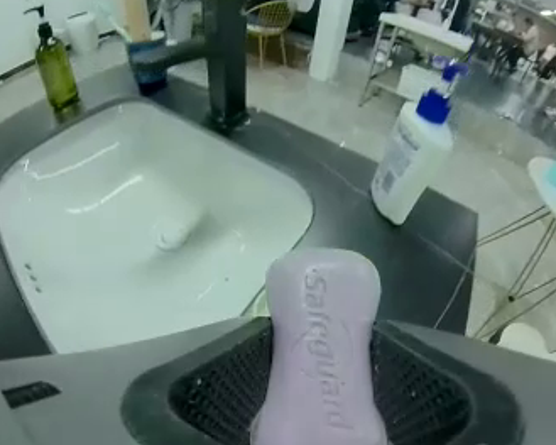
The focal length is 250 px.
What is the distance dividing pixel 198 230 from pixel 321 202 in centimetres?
14.1

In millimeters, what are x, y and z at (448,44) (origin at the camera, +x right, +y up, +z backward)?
(1160, 1241, -1283)

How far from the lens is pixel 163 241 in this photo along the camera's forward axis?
0.856 feet

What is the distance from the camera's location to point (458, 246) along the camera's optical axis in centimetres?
25.1

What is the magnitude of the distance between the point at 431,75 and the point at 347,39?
142.4cm

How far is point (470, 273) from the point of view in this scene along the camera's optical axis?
230mm

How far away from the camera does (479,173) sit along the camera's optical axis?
61.84 inches

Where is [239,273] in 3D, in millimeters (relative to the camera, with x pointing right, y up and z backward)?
(-37, -48, -244)

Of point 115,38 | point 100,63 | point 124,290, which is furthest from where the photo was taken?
point 115,38

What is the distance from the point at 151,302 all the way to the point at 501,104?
3.07m

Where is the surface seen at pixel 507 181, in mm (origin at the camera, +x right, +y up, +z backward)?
(1821, 291, -1528)

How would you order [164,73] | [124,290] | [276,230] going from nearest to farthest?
1. [124,290]
2. [276,230]
3. [164,73]

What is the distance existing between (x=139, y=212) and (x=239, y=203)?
117mm

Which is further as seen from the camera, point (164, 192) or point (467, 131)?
point (467, 131)

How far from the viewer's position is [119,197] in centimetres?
30.1

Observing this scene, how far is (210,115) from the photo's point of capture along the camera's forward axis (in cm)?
39.0

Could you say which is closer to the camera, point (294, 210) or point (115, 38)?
point (294, 210)

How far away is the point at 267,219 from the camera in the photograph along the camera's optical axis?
0.930 feet

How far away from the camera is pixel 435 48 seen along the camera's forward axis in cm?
138.6

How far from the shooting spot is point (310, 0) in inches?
88.16

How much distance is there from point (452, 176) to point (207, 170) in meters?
1.81

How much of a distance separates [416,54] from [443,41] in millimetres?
1356
